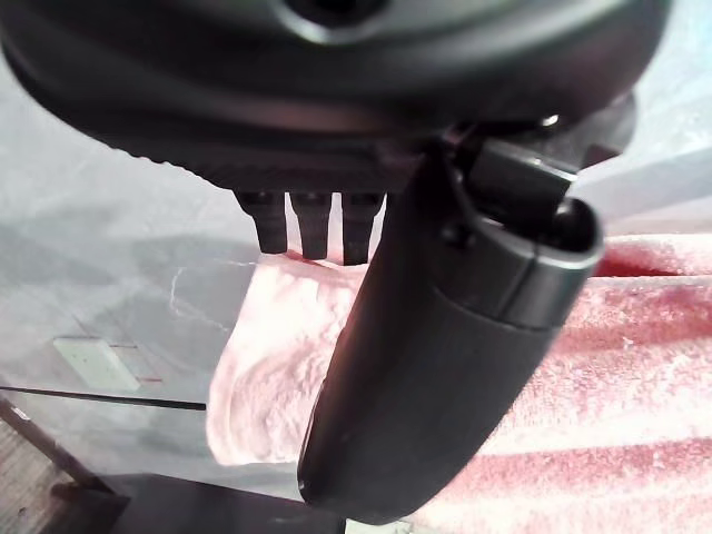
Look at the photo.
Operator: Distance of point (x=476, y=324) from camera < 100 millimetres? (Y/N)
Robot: Y.
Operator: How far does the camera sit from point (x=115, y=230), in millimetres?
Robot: 279 millimetres.
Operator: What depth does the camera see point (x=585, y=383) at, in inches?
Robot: 5.4 inches.
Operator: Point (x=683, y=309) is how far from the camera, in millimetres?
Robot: 136 millimetres.
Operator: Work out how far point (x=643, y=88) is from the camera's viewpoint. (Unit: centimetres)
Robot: 13.6 centimetres.
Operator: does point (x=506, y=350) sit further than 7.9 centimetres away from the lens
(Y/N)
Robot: N.
